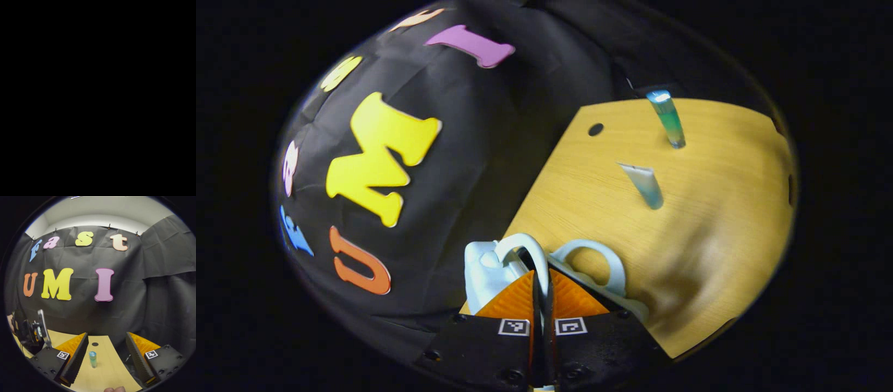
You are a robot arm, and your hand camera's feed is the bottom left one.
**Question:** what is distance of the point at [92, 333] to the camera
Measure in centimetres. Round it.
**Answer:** 78 cm from the camera.

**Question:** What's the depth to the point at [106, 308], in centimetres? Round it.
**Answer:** 79 cm from the camera.

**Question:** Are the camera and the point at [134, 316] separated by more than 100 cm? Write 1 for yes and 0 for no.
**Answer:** 0

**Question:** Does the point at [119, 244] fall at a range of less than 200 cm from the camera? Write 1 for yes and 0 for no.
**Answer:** 1

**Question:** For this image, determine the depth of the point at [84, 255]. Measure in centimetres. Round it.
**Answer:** The depth is 81 cm.

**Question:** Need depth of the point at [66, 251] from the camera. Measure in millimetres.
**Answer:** About 794 mm.

